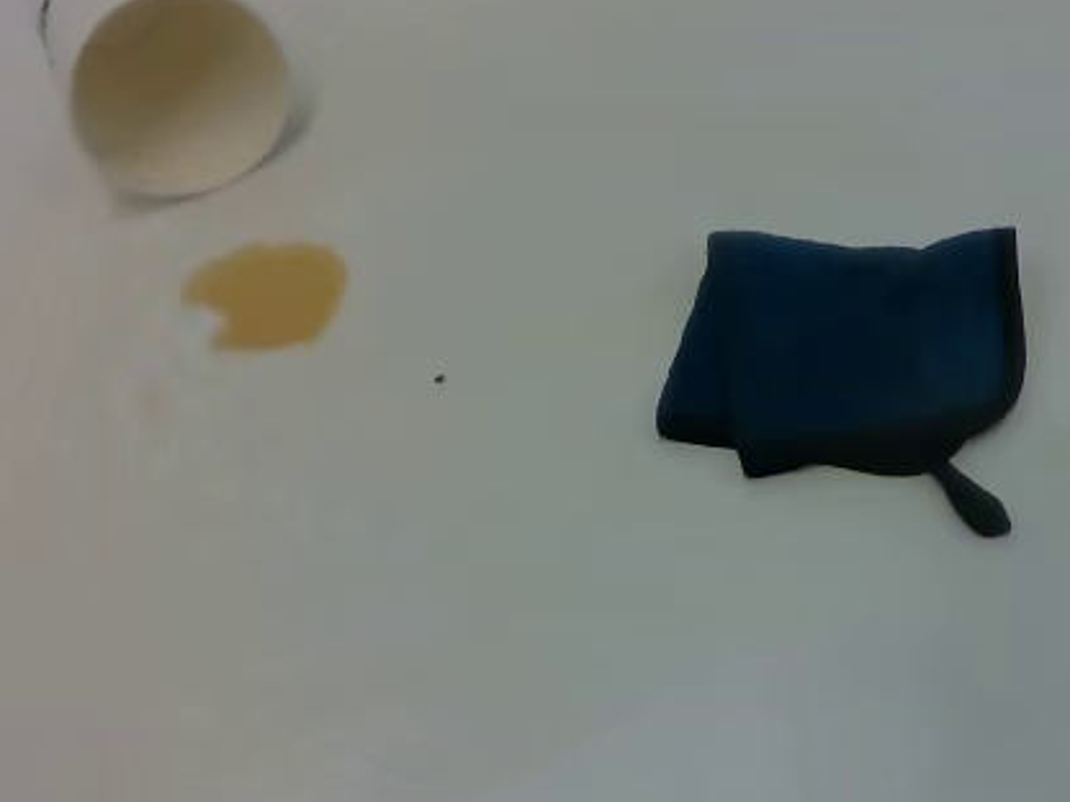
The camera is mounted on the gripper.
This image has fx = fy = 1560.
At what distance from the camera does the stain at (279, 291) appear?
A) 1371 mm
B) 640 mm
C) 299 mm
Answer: B) 640 mm
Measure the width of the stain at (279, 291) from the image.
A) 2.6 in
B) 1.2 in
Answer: A) 2.6 in
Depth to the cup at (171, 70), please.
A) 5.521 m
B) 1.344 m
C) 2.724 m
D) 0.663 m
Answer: D) 0.663 m
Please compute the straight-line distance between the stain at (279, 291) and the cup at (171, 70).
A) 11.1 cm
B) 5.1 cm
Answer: A) 11.1 cm
